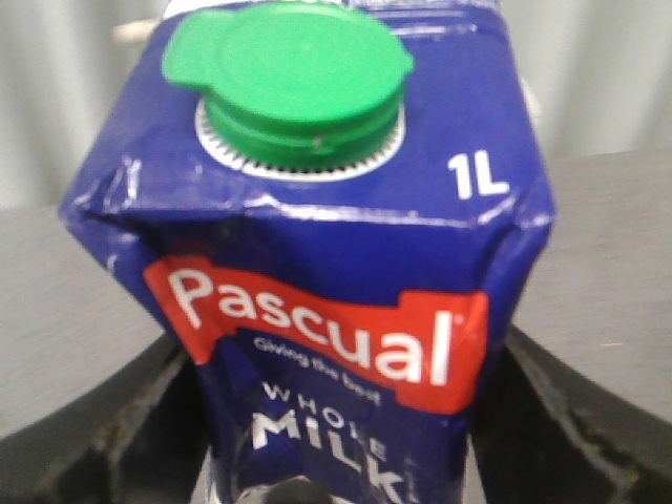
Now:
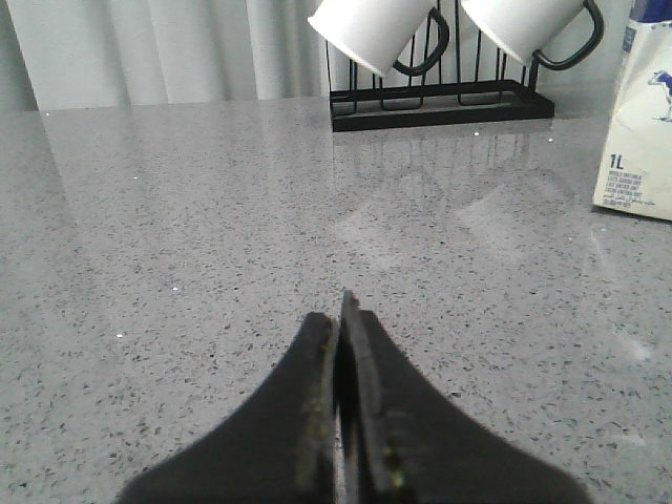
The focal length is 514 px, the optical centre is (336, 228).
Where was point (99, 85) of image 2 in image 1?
out of view
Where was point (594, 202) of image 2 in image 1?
out of view
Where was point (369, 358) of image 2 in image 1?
on the gripper
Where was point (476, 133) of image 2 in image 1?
hidden
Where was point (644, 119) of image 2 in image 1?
out of view
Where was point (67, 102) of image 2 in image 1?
out of view
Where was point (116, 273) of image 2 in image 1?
out of view
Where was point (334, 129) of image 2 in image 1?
hidden
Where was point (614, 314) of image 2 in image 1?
out of view
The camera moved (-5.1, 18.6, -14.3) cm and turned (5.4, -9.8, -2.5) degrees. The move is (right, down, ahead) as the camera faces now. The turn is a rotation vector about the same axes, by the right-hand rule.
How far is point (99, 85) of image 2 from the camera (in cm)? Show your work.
In image 1: out of view, so can't triangulate
Estimated depth ~ 68.7 cm
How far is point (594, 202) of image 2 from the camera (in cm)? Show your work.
In image 1: out of view, so can't triangulate
Estimated depth ~ 32.9 cm
